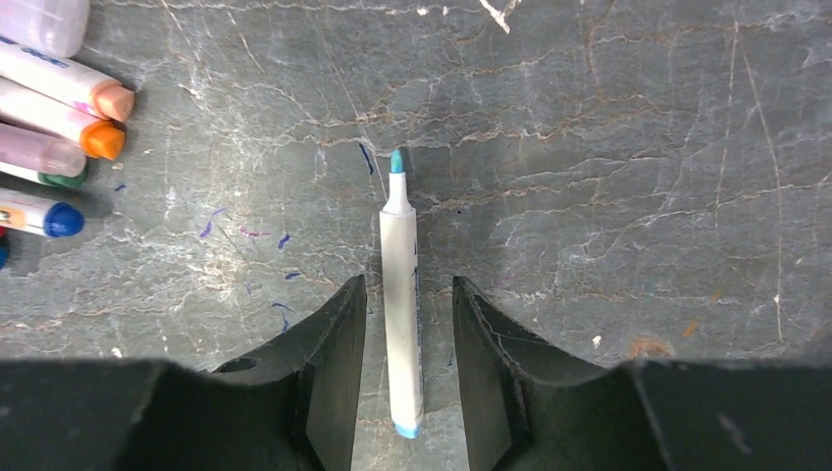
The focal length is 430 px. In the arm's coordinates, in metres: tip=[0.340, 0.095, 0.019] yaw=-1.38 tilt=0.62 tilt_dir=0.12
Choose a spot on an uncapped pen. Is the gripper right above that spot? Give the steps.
Uncapped pen: pixel (401, 314)
Going straight down, the gripper lands at: (409, 281)
Gap right in the picture: about -0.004 m
Gap up in the picture: about -0.014 m
Picture right, in the arm's axes = (cos(yaw), sin(yaw)) = (cos(-1.38), sin(-1.38)) = (0.190, -0.982)
Picture up, in the arm's axes = (-sin(yaw), cos(yaw)) = (0.982, 0.190)
Move = gap right * picture right + gap up * picture up = -0.004 * (0.190, -0.982) + (-0.014) * (0.982, 0.190) = (-0.015, 0.001) m
Goal = tip + move = (0.340, 0.095) + (-0.015, 0.001) = (0.325, 0.096) m
Distance to move = sqrt((-0.015)^2 + 0.001^2) = 0.015 m
Lined up (within 0.02 m)? 0.015 < 0.02, so yes
